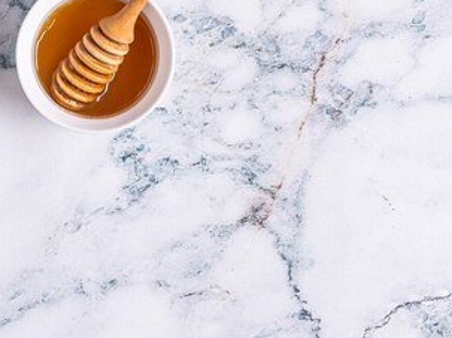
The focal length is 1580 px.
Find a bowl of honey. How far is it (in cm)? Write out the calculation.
Pixel: (69, 30)
Edges: (27, 14), (161, 97)
Size in pixels = sqrt((161 - 27)^2 + (97 - 14)^2) = 158 px
Physical size ≈ 8.5 cm
Depth = focal length * physical size / size in pixels = 1580 * 8.5 / 158 = 85.0 cm
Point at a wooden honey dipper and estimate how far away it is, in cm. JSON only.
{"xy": [120, 26], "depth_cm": 81.7}
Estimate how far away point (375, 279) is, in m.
0.897
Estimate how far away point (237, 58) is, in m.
0.878
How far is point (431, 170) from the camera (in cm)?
89.5
